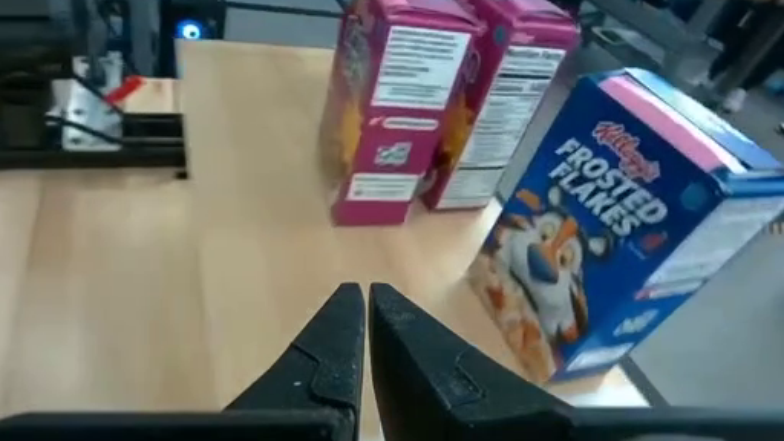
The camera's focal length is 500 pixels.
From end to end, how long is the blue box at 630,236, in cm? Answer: 12.7 cm
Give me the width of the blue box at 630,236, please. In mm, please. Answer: 83 mm
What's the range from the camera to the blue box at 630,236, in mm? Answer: 179 mm
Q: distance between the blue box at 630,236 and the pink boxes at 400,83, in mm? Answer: 118 mm
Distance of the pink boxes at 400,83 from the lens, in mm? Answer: 236 mm
